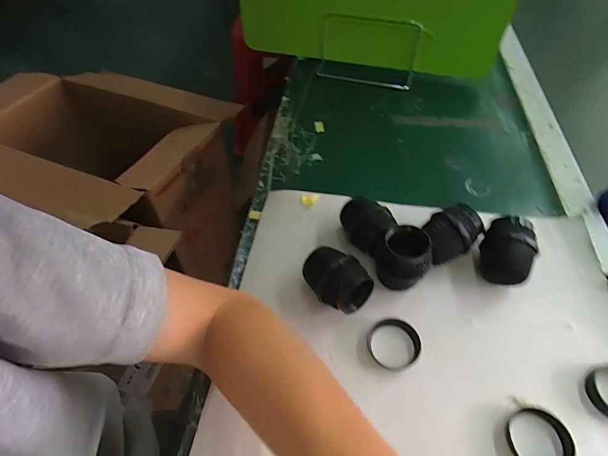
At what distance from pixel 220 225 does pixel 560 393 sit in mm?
736

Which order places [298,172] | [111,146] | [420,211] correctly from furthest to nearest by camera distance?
1. [111,146]
2. [298,172]
3. [420,211]

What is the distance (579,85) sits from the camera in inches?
36.31

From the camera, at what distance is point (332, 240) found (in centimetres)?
38.7

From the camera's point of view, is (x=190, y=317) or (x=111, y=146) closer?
(x=190, y=317)

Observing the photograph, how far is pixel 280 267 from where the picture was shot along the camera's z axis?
1.221 feet

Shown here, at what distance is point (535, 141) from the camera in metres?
0.485

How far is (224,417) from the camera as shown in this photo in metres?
0.286

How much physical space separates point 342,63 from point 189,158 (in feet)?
1.214

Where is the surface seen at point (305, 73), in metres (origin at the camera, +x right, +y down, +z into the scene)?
(0.002, -0.270, 0.639)

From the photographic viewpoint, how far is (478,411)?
0.943 ft

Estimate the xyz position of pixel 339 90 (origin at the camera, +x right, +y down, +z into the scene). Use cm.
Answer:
(5.5, -21.4, 57.0)

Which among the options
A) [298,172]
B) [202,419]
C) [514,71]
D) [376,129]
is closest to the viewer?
[202,419]

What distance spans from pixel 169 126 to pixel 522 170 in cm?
84.5

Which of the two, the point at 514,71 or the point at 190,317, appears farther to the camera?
the point at 514,71

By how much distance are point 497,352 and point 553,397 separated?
0.049 meters

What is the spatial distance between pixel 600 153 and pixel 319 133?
0.930 metres

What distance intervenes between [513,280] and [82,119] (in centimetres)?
118.4

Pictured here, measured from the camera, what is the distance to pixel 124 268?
8.73 inches

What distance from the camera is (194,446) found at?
0.275 m

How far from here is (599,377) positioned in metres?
0.292

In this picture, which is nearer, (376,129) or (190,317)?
(190,317)

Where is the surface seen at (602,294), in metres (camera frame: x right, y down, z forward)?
(0.278, 0.062, 0.341)
